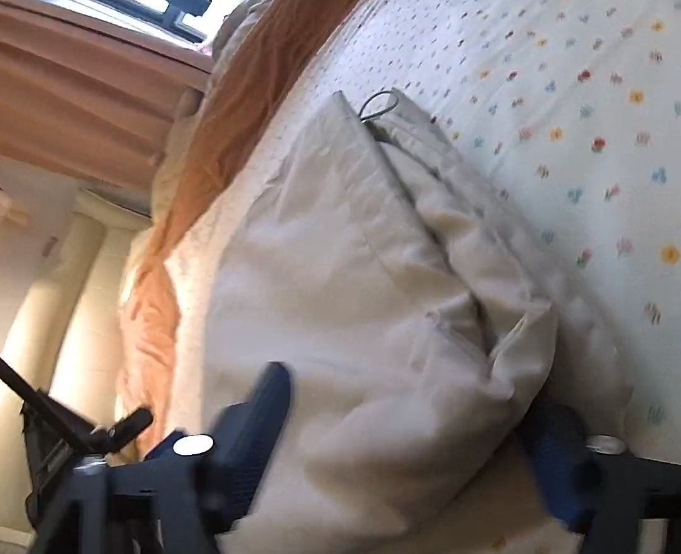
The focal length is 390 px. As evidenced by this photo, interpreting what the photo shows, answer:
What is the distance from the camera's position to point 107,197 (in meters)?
1.69

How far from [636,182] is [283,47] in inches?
34.26

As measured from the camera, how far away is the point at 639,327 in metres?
0.12

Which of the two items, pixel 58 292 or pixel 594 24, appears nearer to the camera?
pixel 594 24

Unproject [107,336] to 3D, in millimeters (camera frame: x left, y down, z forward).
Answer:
(862, 215, 1285)

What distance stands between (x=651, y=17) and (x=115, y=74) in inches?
68.45

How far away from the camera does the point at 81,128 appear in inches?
56.91

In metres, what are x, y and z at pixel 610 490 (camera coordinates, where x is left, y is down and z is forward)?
(-0.051, 0.043, 0.058)

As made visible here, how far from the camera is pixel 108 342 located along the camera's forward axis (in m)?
1.27

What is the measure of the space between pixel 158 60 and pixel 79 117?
490mm

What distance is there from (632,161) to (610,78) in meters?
0.07

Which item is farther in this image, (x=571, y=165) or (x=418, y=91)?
(x=418, y=91)

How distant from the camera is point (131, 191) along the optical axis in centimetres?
170.2

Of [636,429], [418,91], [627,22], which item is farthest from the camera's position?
[418,91]

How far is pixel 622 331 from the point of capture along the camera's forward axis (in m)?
0.13

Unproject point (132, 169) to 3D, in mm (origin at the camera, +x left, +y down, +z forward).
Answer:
(980, -480, 1640)

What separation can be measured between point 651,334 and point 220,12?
2.15 meters

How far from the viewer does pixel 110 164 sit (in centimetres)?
159.0

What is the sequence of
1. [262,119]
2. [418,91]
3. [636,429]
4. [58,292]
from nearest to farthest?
[636,429], [418,91], [262,119], [58,292]

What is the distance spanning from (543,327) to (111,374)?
142.5cm

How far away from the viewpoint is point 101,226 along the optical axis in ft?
5.35

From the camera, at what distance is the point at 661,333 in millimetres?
116
